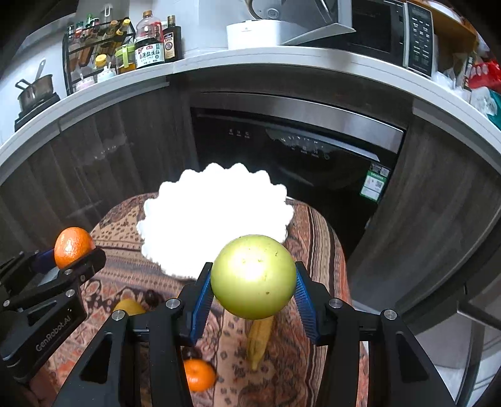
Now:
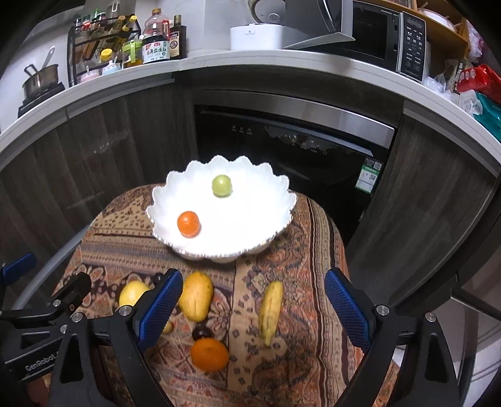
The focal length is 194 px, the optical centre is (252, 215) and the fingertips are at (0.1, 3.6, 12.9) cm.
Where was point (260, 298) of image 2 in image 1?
[250, 320]
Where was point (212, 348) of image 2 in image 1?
[199, 369]
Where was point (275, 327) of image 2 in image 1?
[262, 352]
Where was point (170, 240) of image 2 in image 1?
[158, 259]
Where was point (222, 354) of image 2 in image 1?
[209, 375]
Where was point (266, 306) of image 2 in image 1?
[255, 330]
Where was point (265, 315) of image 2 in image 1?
[252, 339]
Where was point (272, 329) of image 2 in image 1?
[259, 354]
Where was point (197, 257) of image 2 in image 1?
[183, 278]
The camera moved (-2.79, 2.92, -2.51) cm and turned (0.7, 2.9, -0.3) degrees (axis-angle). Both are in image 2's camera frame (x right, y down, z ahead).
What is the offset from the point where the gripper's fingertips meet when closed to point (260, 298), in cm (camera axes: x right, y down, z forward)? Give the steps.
Match in image 1: (250, 320)
Lens distortion: too large to triangulate
Estimated depth: about 28.0 cm
Right of the camera: about 1.2 cm
Down from the camera: about 12.8 cm
Offset = (right, down, depth) - fingertips = (1.2, 12.8, 28.0) - (0.1, 3.6, 12.9) = (1.1, 9.2, 15.1) cm
Between the fingers? no
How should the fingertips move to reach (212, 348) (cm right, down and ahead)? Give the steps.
Match in image 1: (199, 369)
Lens distortion: too large to triangulate
Estimated depth: about 19.1 cm
Right of the camera: about -4.9 cm
Down from the camera: about 16.1 cm
Offset = (right, down, depth) - fingertips = (-4.9, 16.1, 19.1) - (0.1, 3.6, 12.9) = (-5.0, 12.5, 6.2) cm
Between the fingers? no
